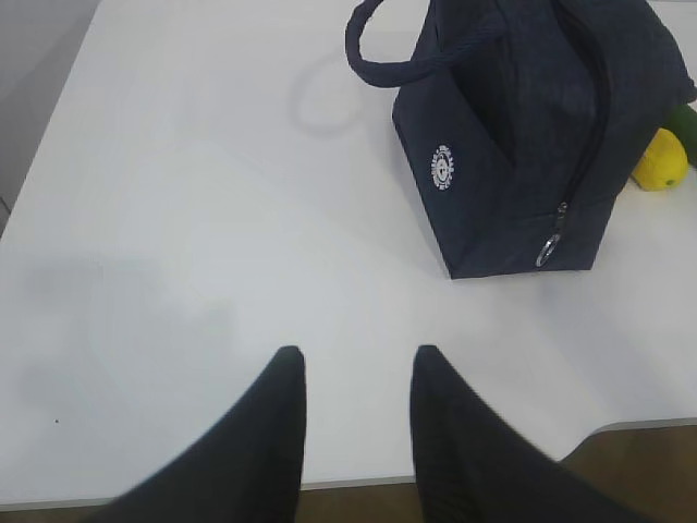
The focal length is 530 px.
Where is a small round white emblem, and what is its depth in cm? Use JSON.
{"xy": [441, 169], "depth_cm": 40.9}
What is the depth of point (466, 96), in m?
0.362
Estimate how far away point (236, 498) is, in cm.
6.5
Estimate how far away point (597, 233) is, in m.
0.388
